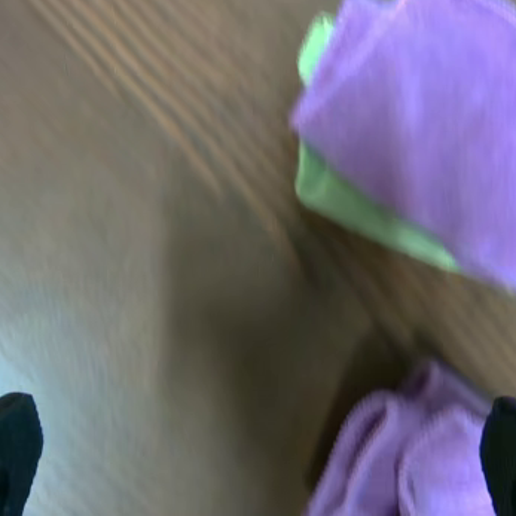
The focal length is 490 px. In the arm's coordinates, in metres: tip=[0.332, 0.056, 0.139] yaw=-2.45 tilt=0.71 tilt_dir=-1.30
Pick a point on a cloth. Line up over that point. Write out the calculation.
Cloth: at (472, 121)
Where the gripper would land: (151, 371)
Offset right in the picture ≈ 0.149 m
Offset up in the picture ≈ 0.126 m
Picture right, in the arm's axes = (cos(yaw), sin(yaw)) = (cos(-2.45), sin(-2.45)) = (-0.770, -0.638)
Picture up, in the arm's axes = (-sin(yaw), cos(yaw)) = (0.638, -0.770)
Move = offset right × picture right + offset up × picture up = 0.149 × (-0.770, -0.638) + 0.126 × (0.638, -0.770) = (-0.034, -0.192) m
New position = tip + move = (0.332, 0.056) + (-0.034, -0.192) = (0.298, -0.136) m
Distance to move = √((-0.034)² + (-0.192)²) = 0.195 m
Lined up before moving (within 0.02 m)? 0.195 ≥ 0.02, so no
